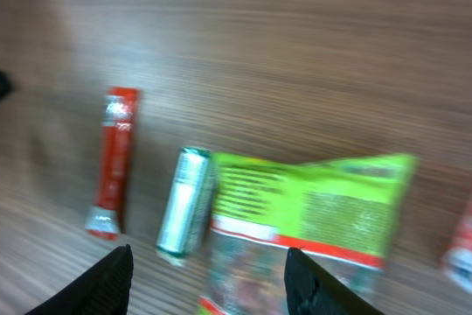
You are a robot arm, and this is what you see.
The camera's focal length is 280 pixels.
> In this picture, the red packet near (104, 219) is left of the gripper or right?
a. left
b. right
a.
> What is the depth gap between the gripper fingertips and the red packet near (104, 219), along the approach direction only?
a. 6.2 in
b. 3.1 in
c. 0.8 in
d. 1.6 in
a.
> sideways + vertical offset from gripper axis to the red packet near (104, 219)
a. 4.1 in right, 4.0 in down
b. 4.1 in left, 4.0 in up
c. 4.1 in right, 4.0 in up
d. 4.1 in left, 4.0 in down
d.
